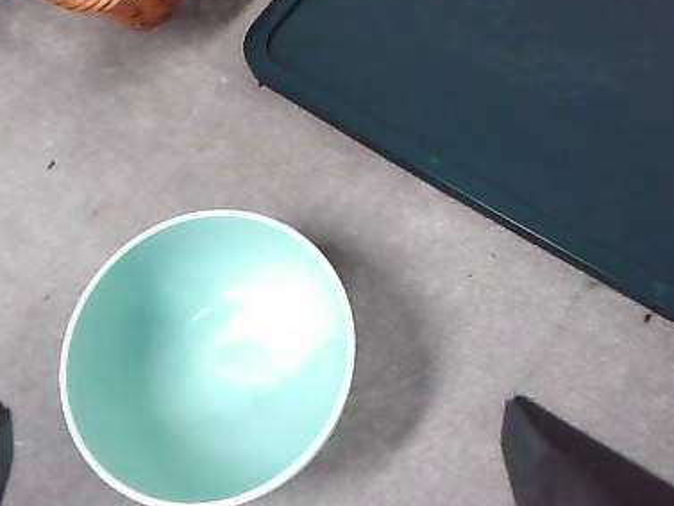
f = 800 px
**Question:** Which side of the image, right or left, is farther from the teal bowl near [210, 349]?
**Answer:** Right

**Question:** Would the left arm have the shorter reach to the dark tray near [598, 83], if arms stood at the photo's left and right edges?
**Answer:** No

